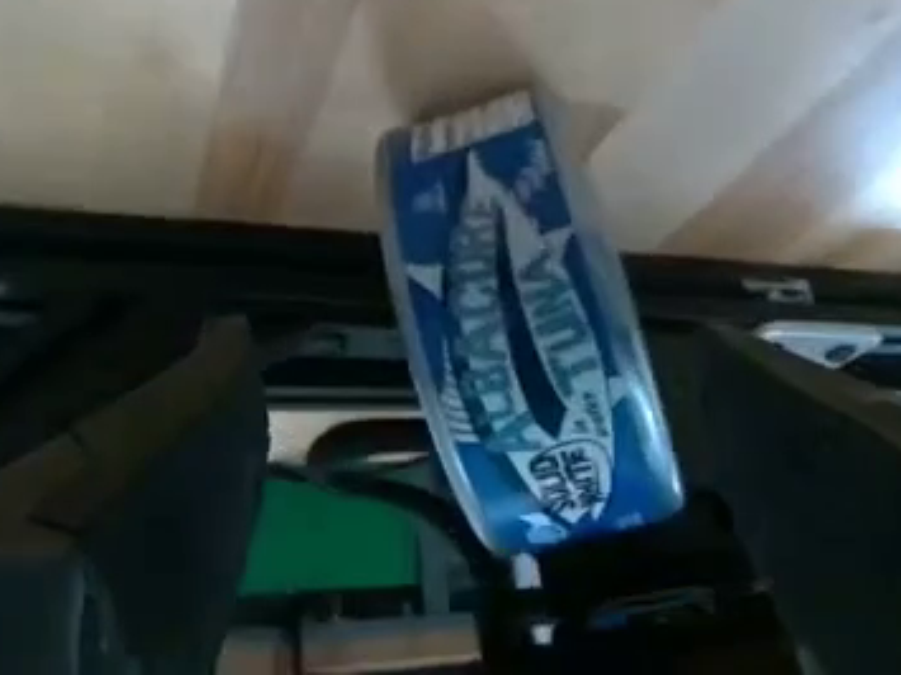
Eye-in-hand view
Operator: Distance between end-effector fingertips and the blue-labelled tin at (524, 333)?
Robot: 1.1 inches
